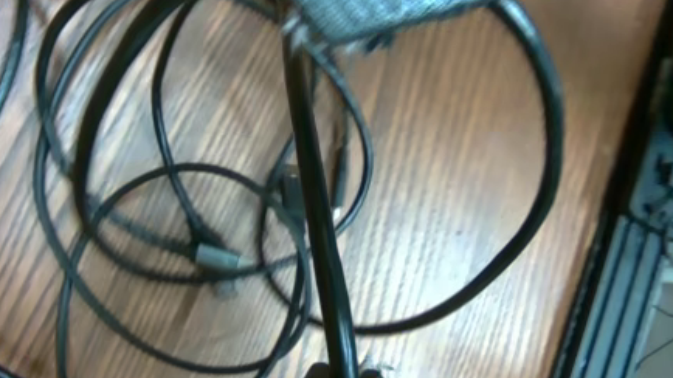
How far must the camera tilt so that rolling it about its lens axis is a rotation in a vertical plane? around 69°
